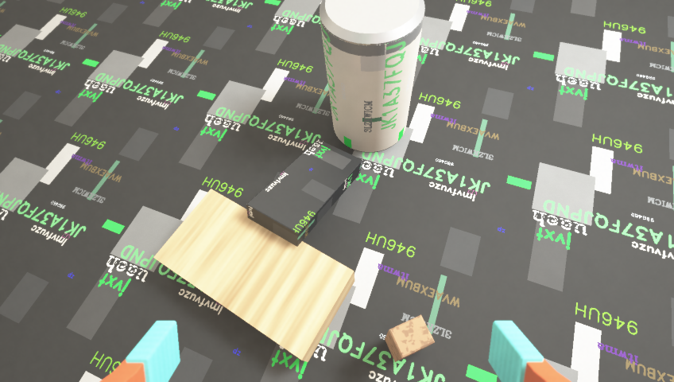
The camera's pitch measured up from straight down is 28 degrees.
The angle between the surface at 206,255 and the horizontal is 0 degrees.
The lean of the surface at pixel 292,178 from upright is 71 degrees.
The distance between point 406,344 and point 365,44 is 171 mm.
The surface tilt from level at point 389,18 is 0 degrees.
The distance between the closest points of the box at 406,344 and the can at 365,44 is 143 mm.
